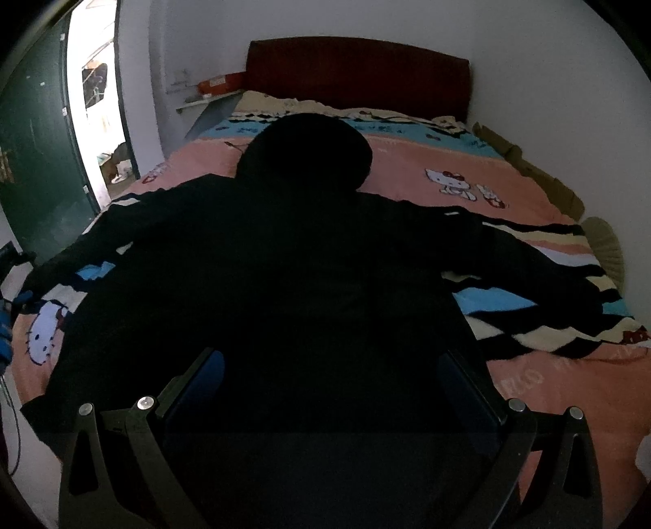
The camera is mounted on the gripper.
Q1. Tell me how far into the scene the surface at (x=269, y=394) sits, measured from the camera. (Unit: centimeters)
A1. Roughly 16.3 cm.

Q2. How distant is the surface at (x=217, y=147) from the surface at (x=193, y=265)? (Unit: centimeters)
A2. ~75.4 cm

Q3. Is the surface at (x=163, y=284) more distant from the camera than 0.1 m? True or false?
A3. true

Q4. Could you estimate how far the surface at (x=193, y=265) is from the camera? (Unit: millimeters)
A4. It's 283 mm away.

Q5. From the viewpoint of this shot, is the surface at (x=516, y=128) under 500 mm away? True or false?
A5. false

